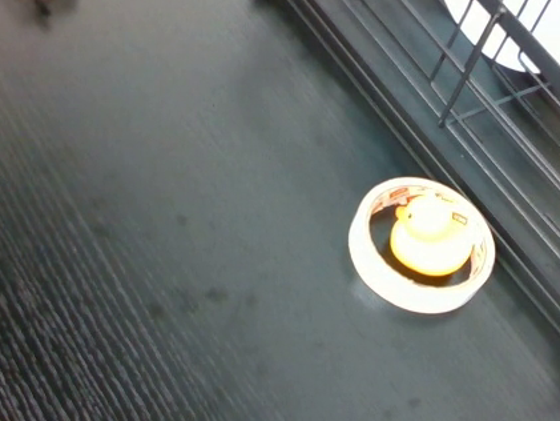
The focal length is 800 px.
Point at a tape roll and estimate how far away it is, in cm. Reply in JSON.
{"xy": [410, 296], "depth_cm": 49.0}
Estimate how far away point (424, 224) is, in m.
0.486
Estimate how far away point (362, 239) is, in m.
0.488
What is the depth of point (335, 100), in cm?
56.8
